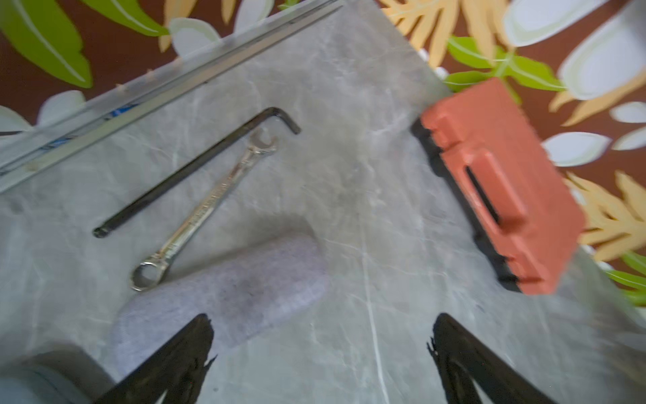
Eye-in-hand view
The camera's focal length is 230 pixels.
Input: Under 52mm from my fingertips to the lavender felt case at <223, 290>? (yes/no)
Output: no
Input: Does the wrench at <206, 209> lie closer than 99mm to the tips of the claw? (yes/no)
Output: no
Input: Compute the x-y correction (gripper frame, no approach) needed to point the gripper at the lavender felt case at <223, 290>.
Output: left by 73mm and down by 44mm
